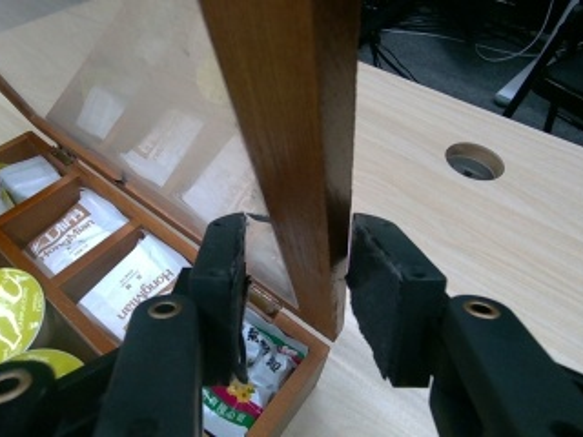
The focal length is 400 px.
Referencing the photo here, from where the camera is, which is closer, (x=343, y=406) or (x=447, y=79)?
(x=343, y=406)

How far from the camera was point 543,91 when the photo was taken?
3.041 ft

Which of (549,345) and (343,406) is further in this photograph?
(549,345)

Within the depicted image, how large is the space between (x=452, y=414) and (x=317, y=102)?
5.7 centimetres

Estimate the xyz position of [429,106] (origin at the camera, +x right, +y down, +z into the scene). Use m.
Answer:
(0.139, -0.114, 0.412)

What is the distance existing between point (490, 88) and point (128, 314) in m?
1.746

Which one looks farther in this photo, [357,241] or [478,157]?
[478,157]

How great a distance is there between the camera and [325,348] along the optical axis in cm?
18.5

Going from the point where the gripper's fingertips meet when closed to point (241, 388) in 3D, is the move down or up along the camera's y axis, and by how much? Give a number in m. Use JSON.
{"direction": "down", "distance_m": 0.071}

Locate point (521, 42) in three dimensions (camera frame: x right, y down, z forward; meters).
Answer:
(1.028, -0.789, 1.839)

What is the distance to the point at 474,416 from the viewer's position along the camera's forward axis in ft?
0.218

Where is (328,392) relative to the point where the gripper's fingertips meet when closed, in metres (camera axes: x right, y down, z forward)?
(0.020, 0.092, 0.112)

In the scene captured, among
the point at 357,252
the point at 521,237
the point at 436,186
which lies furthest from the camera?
the point at 436,186

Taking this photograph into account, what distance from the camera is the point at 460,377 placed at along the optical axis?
6.9 centimetres

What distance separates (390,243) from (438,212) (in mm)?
251

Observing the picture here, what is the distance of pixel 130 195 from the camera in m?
0.237

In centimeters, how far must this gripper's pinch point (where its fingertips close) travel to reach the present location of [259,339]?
9.5

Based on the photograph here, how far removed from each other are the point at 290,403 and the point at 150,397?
0.135 metres

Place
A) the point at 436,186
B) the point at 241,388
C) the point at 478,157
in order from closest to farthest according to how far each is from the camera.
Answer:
the point at 241,388 < the point at 436,186 < the point at 478,157

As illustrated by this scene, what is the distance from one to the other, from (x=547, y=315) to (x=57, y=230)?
1.043ft

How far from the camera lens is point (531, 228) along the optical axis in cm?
31.4

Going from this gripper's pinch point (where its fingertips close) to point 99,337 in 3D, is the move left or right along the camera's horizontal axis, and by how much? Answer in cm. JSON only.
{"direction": "left", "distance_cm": 9.2}

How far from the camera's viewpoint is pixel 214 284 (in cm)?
7.1

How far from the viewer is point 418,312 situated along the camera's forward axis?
7.5 centimetres

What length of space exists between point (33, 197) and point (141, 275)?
3.55 inches

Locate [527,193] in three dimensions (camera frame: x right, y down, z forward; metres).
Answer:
(0.193, -0.020, 0.339)

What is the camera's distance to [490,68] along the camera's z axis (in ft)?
5.610
